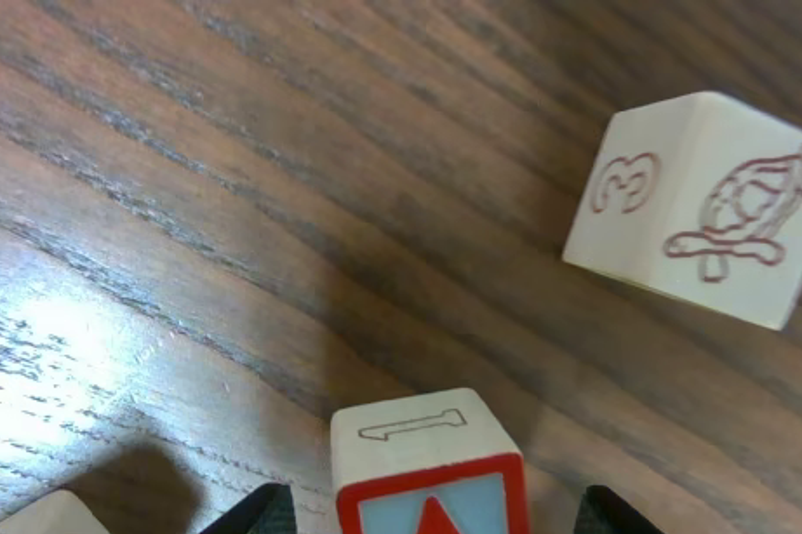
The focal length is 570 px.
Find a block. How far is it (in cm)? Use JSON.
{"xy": [714, 190], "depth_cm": 8.5}
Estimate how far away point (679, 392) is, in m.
0.13
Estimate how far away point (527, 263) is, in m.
0.11
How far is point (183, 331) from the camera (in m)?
0.10
